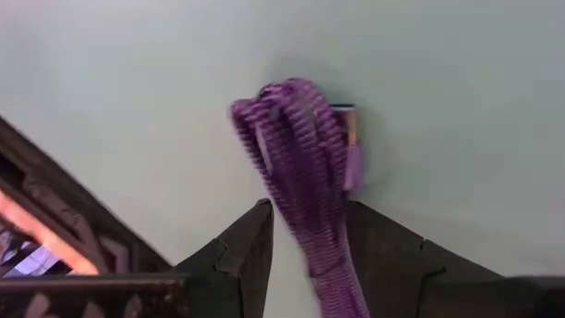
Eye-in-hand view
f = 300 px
estimated depth of the spot at pixel (359, 270) = 9.1 cm
the spot at pixel (462, 155) range from camera = 10.2 cm
the spot at pixel (475, 83) depth value = 8.7 cm
